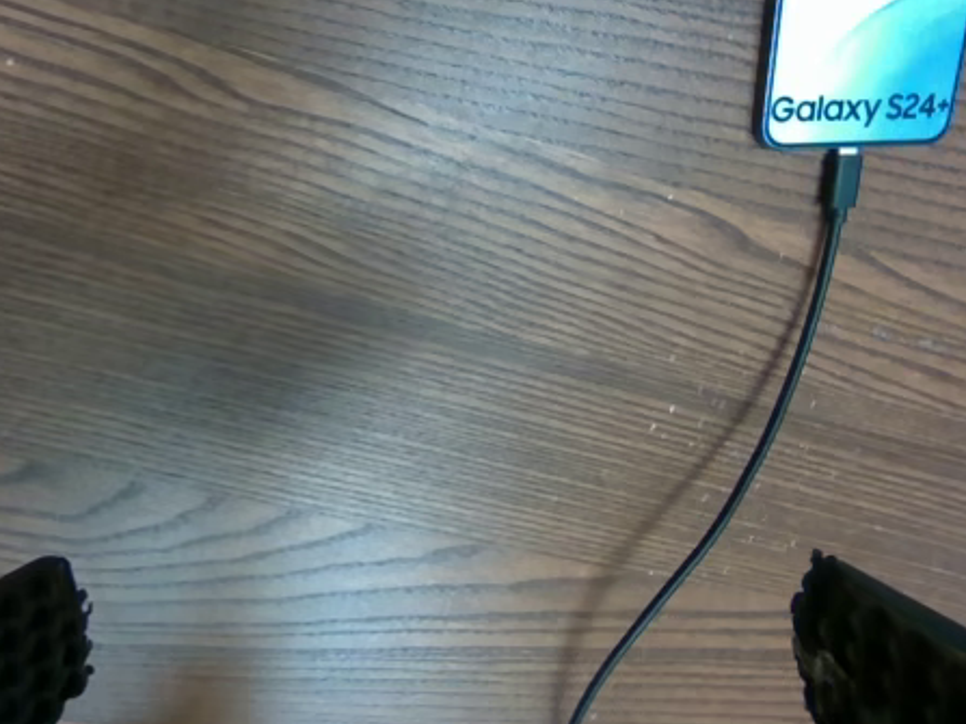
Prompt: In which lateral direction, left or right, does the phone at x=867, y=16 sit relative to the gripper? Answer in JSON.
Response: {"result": "right"}

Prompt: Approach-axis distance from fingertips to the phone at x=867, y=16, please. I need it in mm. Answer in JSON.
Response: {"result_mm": 201}

